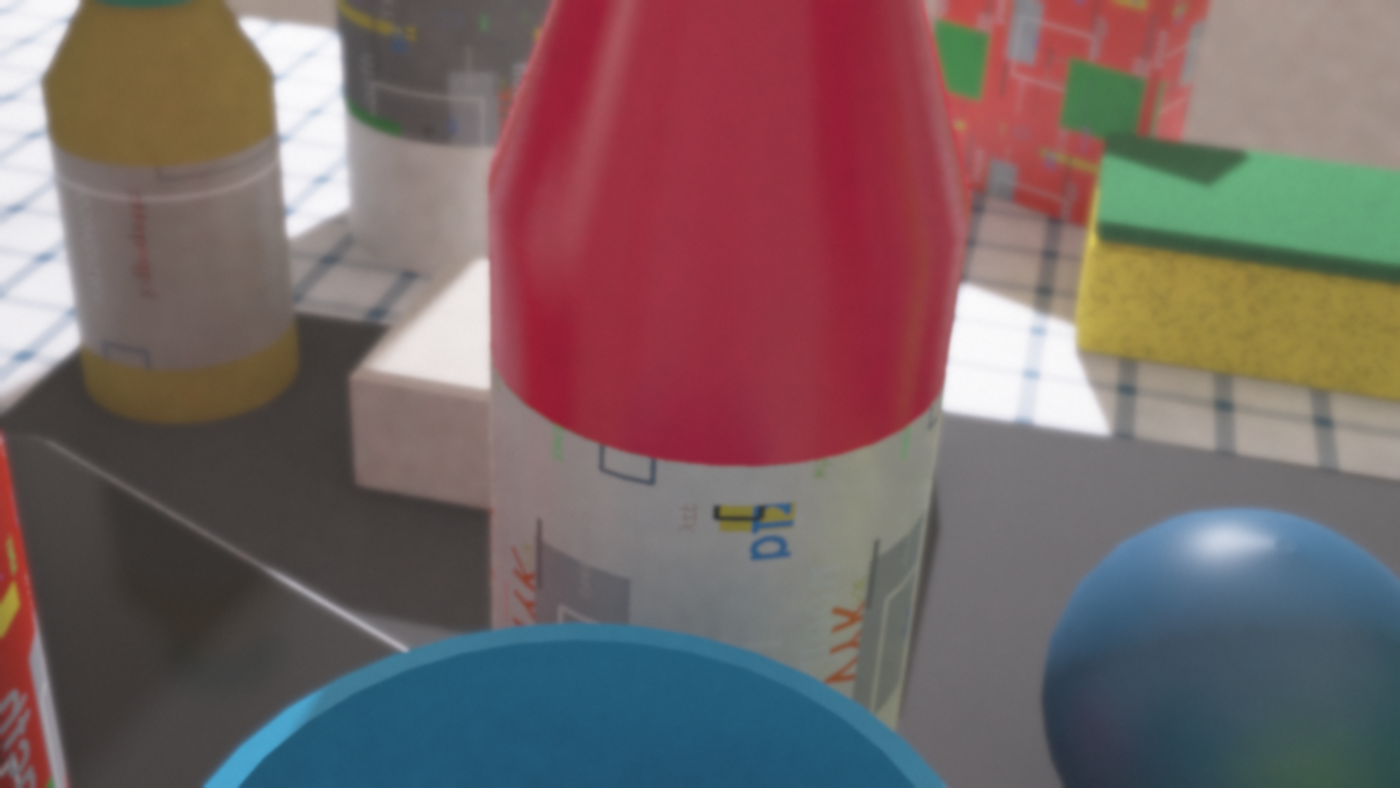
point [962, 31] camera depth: 21.0 inches.
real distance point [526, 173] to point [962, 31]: 14.2 inches.
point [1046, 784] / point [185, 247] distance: 8.7 inches.
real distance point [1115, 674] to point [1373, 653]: 1.5 inches.
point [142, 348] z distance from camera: 15.8 inches.
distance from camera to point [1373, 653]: 10.4 inches.
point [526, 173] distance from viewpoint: 7.8 inches.
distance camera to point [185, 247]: 15.3 inches.
